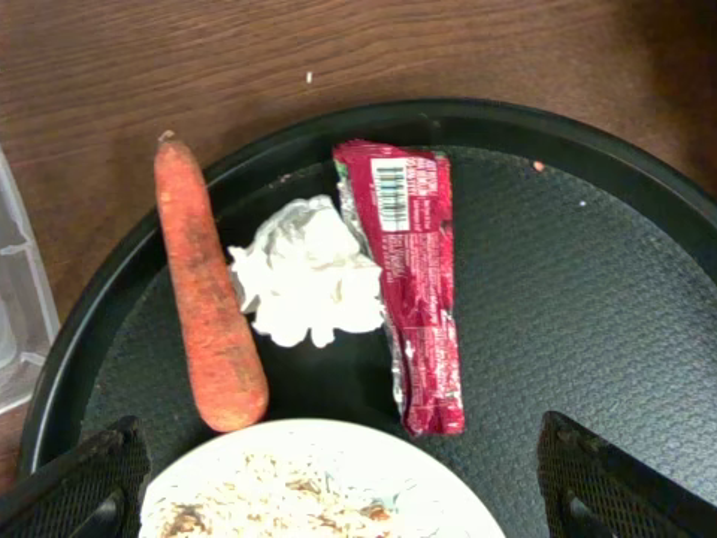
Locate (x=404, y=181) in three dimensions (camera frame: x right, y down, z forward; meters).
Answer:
(0.021, -0.040, 0.222)

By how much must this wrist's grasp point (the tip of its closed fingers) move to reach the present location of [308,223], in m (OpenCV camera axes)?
(-0.019, -0.054, 0.117)

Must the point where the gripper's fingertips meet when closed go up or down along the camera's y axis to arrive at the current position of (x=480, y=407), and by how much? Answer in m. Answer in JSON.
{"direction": "down", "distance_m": 0.030}

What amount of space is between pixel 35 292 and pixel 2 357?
3.2 cm

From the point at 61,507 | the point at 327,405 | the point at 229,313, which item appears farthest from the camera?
the point at 327,405

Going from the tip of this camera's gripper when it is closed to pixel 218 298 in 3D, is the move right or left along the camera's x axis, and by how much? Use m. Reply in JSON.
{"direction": "left", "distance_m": 0.055}

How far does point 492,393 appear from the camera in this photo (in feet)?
0.737

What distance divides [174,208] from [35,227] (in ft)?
0.299

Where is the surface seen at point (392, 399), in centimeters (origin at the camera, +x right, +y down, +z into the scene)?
(1.5, 6.0, 22.4)

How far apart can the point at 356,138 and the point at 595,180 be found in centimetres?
11.4

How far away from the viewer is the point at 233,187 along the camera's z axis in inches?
8.62

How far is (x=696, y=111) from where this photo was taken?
0.243 metres

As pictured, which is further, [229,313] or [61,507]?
[229,313]

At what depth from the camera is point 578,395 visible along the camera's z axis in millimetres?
225

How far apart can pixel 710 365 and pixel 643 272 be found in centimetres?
5.2

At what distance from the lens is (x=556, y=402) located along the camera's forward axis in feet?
0.737

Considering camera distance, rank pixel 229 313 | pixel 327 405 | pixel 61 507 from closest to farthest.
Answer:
pixel 61 507 < pixel 229 313 < pixel 327 405

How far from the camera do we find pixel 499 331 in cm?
22.7

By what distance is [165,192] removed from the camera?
197 mm

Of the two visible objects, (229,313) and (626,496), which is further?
(229,313)

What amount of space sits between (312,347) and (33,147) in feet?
0.569

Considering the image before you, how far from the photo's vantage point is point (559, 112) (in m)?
0.242

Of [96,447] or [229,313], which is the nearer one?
[96,447]

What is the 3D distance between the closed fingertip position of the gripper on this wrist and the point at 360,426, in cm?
11.2

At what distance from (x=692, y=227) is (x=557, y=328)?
3.02 inches

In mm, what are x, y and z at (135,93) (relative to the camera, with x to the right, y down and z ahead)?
(-113, -89, 242)

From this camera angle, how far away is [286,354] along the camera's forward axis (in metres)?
0.225
